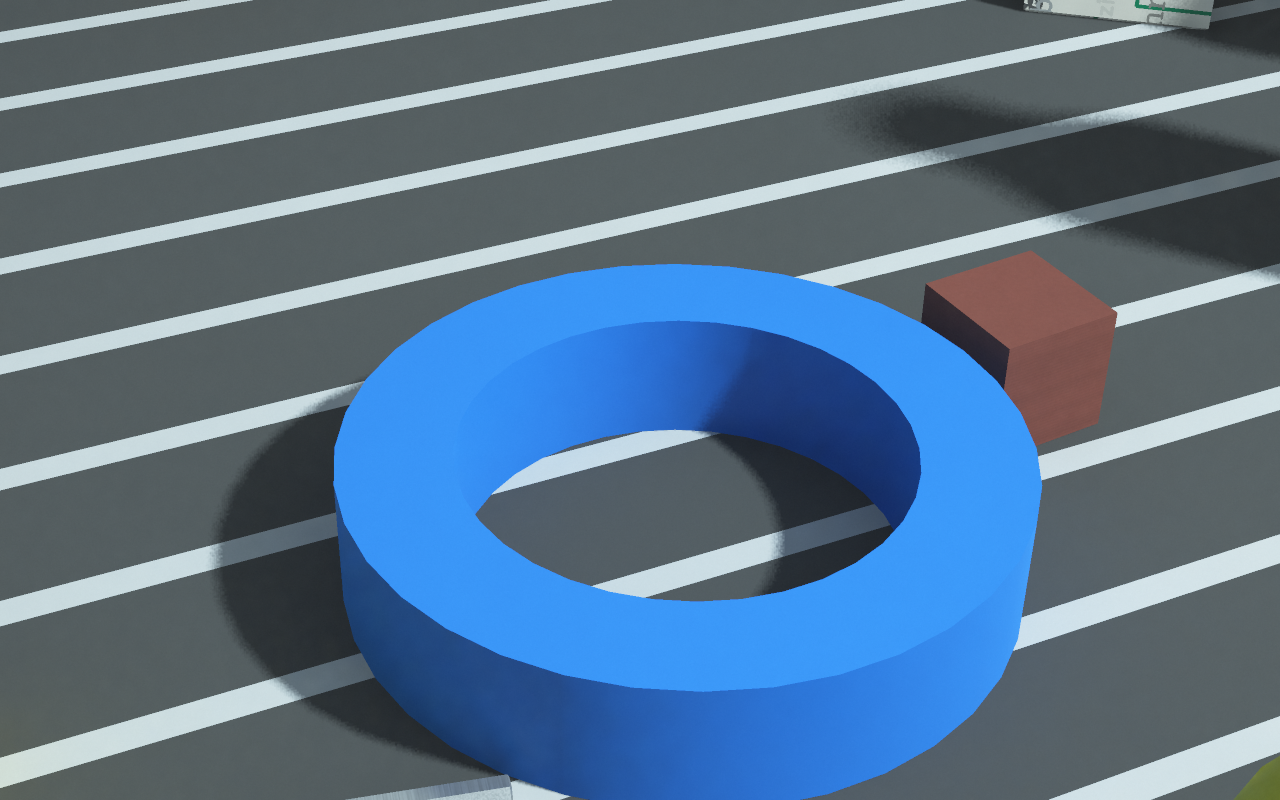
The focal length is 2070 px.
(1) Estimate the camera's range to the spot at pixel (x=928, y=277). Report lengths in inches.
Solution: Maybe 16.8 inches.
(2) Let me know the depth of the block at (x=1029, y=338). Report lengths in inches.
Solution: It's about 14.4 inches away.
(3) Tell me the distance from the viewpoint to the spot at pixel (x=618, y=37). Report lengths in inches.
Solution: Estimated at 20.4 inches.
